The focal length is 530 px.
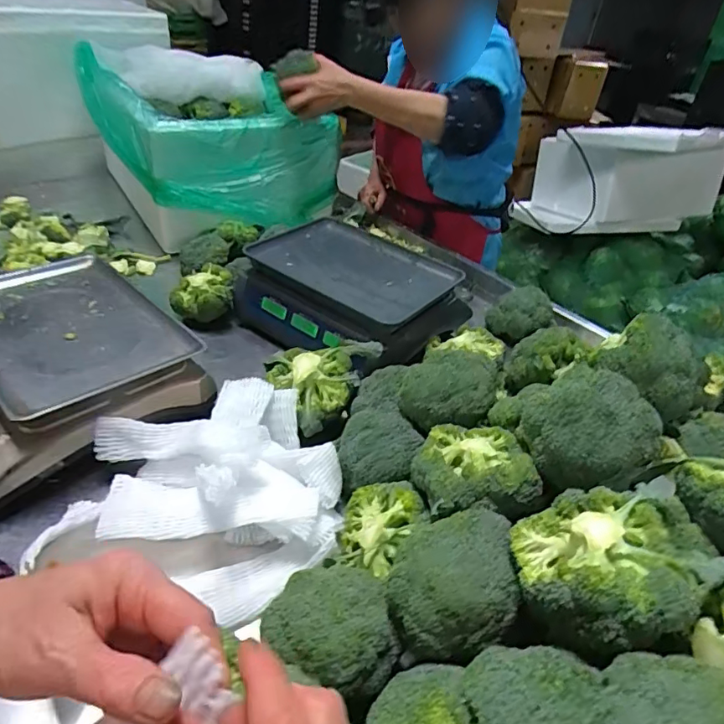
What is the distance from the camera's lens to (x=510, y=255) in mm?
2073

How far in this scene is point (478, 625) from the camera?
43.0 cm

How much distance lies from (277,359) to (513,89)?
0.82 m

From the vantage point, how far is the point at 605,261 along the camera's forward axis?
1901mm

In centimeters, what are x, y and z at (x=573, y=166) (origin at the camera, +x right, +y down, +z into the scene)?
(77.7, -71.9, 194.0)

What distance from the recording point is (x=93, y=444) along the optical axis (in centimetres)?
62.5

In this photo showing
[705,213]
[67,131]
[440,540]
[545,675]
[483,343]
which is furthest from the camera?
[705,213]

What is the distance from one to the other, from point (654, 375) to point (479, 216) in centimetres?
86.5

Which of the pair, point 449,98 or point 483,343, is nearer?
point 483,343

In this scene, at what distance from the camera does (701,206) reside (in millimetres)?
2059

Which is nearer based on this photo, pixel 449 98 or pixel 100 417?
pixel 100 417

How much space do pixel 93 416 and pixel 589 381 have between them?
563 millimetres

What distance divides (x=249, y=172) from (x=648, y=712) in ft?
3.52

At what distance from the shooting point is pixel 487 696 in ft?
1.20

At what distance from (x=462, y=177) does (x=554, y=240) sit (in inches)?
36.90

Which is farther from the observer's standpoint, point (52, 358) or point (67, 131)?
point (67, 131)

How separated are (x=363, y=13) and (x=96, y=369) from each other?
957 millimetres

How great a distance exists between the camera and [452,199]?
1277 mm

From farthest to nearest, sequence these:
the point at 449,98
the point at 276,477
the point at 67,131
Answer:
the point at 67,131, the point at 449,98, the point at 276,477

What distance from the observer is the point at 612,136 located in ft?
5.62

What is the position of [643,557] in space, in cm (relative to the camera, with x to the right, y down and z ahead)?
(21.0, 14.6, 39.4)

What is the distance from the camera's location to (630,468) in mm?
482

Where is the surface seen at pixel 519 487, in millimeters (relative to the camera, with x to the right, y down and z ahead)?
(153, 121, 511)
